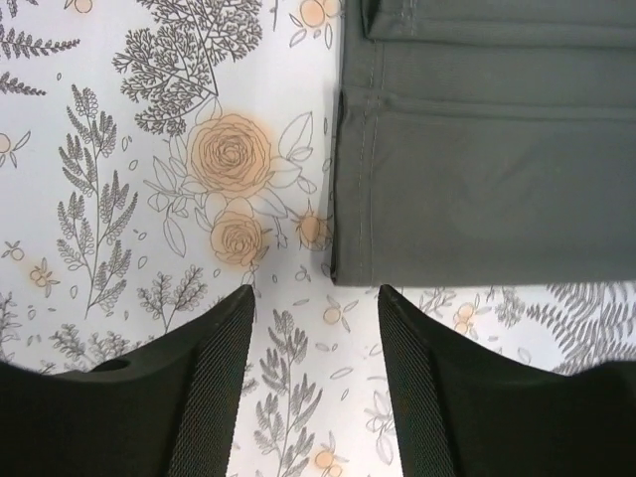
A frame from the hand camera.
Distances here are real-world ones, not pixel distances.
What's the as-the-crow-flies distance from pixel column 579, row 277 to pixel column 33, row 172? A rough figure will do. about 0.29 m
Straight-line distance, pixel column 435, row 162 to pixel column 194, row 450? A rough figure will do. about 0.17 m
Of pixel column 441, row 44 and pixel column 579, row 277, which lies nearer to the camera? pixel column 441, row 44
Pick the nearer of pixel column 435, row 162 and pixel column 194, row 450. pixel column 194, row 450
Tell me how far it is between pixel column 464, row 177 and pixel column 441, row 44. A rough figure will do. about 0.07 m
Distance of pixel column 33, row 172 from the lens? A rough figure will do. about 0.18 m
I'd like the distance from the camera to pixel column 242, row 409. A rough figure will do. about 0.22 m
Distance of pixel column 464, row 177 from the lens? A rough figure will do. about 0.21 m
